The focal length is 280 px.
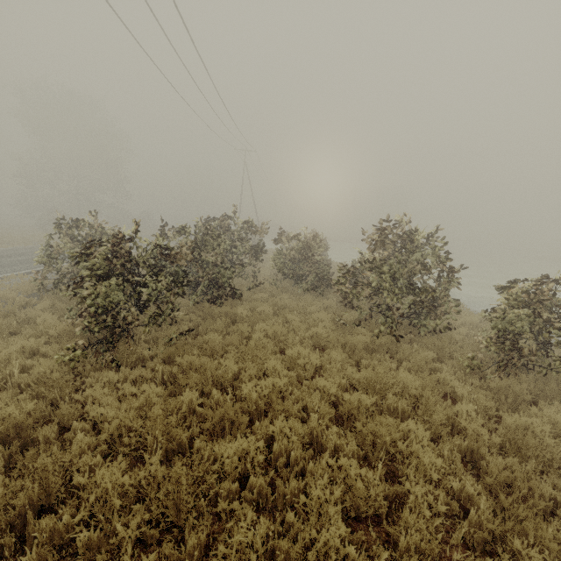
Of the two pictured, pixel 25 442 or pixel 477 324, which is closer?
pixel 25 442

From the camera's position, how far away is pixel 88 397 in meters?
4.79

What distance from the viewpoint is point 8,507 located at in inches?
116

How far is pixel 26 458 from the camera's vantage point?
3.63 metres

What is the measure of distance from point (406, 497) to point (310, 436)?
1511 mm

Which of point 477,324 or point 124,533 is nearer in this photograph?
point 124,533

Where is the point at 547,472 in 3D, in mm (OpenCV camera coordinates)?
(4204, 3017, 4418)

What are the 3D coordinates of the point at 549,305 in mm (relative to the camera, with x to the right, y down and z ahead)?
(6099, 567, 6367)

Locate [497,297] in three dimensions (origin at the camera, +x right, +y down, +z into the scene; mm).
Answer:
(13946, 1099, 18031)

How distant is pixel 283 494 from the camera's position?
353cm

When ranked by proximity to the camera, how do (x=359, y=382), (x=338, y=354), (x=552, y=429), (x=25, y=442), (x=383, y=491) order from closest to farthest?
1. (x=383, y=491)
2. (x=25, y=442)
3. (x=552, y=429)
4. (x=359, y=382)
5. (x=338, y=354)

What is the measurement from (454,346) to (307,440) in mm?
5515

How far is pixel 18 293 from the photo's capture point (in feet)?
34.8

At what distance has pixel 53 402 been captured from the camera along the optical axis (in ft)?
16.6

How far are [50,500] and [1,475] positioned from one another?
0.69 m

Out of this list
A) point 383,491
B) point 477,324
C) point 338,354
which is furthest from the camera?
point 477,324

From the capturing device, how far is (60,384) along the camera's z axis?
16.4 ft

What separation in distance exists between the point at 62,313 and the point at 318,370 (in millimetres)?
8124

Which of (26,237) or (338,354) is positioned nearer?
(338,354)

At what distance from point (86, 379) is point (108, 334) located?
1708 mm

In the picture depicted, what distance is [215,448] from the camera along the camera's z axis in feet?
12.8

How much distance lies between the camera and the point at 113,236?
636cm
